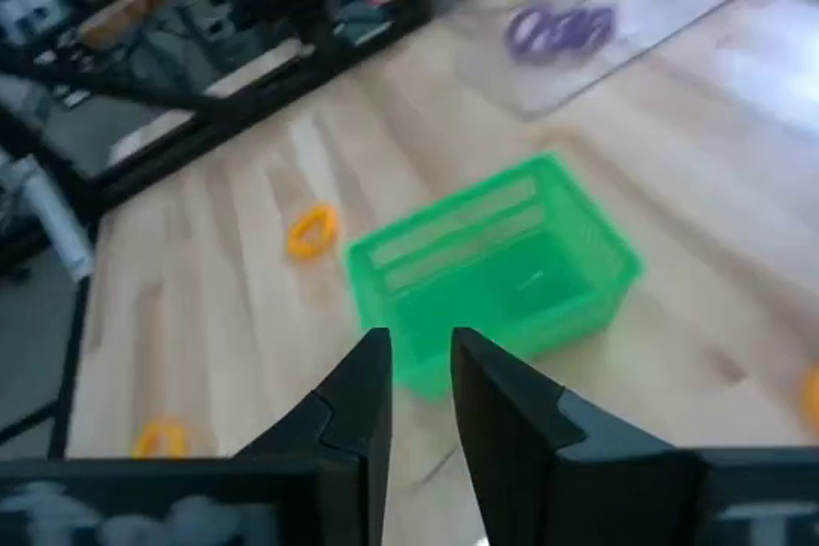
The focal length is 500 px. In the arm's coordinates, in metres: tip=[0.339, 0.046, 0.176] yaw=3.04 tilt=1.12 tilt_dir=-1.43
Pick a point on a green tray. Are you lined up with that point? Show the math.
Green tray: pixel (508, 263)
Spot straight below the gripper: (571, 534)
Error right in the picture ≈ -0.001 m
Error up in the picture ≈ 0.171 m
Picture right, in the arm's axes = (cos(yaw), sin(yaw)) = (cos(3.04), sin(3.04)) = (-0.995, 0.101)
Picture up, in the arm's axes = (-sin(yaw), cos(yaw)) = (-0.101, -0.995)
Move = error right × picture right + error up × picture up = -0.001 × (-0.995, 0.101) + 0.171 × (-0.101, -0.995) = (-0.016, -0.170) m
Goal = tip + move = (0.339, 0.046) + (-0.016, -0.170) = (0.323, -0.124) m
Distance to move = √((-0.016)² + (-0.170)²) = 0.171 m
Lined up (within 0.02 m)? 0.171 ≥ 0.02, so no
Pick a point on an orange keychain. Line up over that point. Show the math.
Orange keychain: pixel (305, 249)
Spot straight below the gripper: (571, 534)
Error right in the picture ≈ -0.168 m
Error up in the picture ≈ 0.237 m
Picture right, in the arm's axes = (cos(yaw), sin(yaw)) = (cos(3.04), sin(3.04)) = (-0.995, 0.101)
Picture up, in the arm's axes = (-sin(yaw), cos(yaw)) = (-0.101, -0.995)
Move = error right × picture right + error up × picture up = -0.168 × (-0.995, 0.101) + 0.237 × (-0.101, -0.995) = (0.143, -0.253) m
Goal = tip + move = (0.339, 0.046) + (0.143, -0.253) = (0.482, -0.207) m
Distance to move = √(0.143² + (-0.253)²) = 0.291 m
Lined up before the move (within 0.02 m)? 0.291 ≥ 0.02, so no
